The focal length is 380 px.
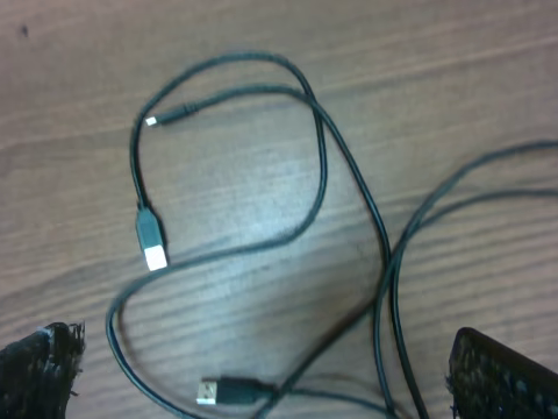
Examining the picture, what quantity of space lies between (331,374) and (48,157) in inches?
10.06

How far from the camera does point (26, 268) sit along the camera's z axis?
0.27 m

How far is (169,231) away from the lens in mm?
264

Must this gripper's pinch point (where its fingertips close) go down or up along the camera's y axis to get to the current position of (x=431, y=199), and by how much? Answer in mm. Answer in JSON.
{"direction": "up", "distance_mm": 41}

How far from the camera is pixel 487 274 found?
0.811 feet

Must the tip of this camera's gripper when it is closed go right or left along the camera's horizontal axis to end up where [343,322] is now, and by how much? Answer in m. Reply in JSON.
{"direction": "right", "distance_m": 0.045}

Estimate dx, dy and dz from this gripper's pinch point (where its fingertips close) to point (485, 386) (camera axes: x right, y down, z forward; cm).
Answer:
(4.6, 0.3, -1.4)

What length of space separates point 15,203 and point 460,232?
12.52 inches

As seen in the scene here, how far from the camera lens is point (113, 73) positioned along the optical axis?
0.28m

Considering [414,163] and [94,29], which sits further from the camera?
[94,29]

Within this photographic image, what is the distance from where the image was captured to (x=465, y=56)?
0.26m

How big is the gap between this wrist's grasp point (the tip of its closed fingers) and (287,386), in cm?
16.7

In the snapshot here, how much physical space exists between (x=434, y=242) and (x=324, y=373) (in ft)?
0.37

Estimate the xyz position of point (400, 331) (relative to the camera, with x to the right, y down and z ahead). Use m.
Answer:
(0.078, 0.078, 0.245)

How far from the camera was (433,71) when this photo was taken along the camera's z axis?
264mm

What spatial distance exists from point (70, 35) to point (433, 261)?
0.32m

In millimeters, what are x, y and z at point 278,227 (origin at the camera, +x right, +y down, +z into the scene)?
(-1, 12, 259)

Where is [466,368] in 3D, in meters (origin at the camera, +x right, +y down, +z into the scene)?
(0.044, 0.037, 0.088)

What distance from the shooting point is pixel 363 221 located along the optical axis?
25.6cm

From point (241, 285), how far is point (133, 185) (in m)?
0.11

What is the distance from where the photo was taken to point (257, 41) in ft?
0.90

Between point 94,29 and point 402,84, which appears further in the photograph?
point 94,29

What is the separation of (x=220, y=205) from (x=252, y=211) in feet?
0.08

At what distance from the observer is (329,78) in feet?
0.88

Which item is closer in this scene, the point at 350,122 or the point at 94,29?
the point at 350,122
